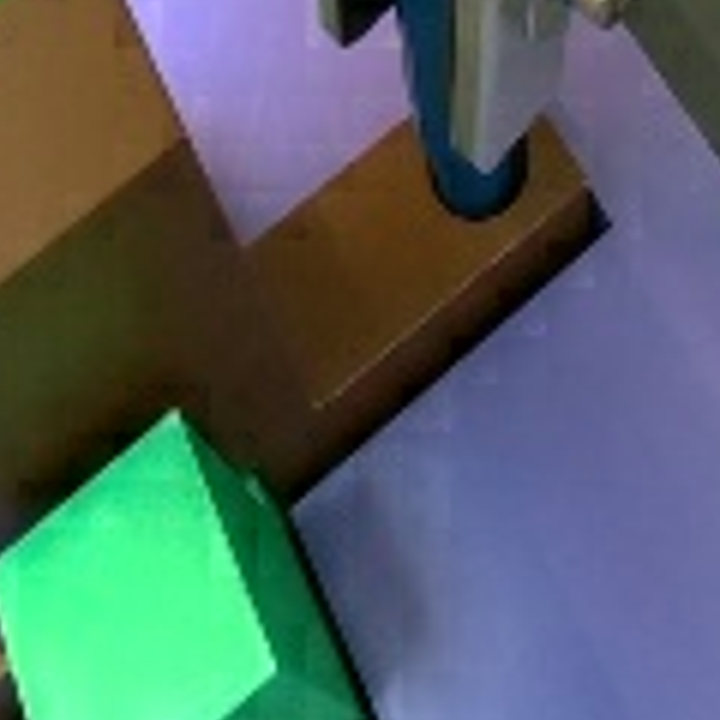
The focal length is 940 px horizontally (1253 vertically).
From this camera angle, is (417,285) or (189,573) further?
(417,285)

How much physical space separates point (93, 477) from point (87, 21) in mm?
51

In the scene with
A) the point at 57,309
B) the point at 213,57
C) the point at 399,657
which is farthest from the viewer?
the point at 213,57

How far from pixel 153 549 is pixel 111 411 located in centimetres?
1.7

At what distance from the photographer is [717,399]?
168 millimetres

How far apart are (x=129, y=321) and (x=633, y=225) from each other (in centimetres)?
10.2

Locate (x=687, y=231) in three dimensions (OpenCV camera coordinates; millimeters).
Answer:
(63, -19, 177)

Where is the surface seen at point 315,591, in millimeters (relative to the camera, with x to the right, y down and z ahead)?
(-8, 31, 172)

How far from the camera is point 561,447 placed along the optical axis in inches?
6.72

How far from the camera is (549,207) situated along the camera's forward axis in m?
0.172

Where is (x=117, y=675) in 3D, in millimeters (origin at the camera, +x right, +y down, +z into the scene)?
(-30, 29, 120)

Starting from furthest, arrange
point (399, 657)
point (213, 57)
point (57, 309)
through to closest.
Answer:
point (213, 57) → point (399, 657) → point (57, 309)

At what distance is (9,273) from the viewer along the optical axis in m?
0.105

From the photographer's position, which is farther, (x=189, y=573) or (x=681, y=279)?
(x=681, y=279)

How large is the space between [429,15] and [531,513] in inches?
2.87

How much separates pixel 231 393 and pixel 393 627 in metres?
0.047

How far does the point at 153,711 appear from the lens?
0.118 meters

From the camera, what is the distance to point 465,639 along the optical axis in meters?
0.166

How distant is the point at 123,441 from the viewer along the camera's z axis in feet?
0.448

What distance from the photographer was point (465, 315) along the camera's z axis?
177 mm

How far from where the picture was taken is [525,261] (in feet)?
0.577

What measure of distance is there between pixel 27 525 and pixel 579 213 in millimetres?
105

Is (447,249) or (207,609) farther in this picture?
(447,249)
